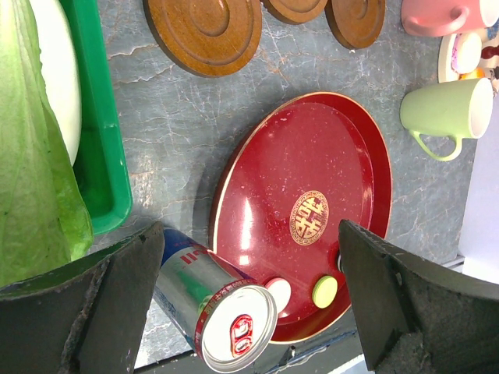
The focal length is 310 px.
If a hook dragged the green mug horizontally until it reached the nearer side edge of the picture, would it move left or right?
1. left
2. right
2
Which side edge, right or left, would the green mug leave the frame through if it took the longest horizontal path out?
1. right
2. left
2
